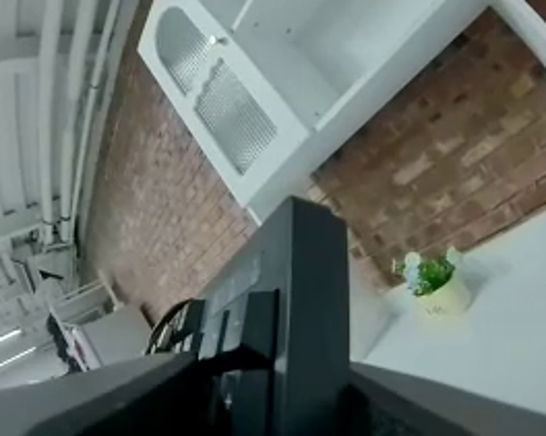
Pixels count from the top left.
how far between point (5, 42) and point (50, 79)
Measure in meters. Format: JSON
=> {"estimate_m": 0.44}
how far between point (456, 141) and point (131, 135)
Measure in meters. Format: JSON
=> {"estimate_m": 1.75}
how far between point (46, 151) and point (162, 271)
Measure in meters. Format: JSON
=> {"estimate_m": 1.17}
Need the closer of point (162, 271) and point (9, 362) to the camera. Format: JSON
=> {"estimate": "point (162, 271)"}
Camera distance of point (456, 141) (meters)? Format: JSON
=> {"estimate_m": 0.72}
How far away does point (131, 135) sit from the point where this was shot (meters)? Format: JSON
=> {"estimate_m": 1.80}
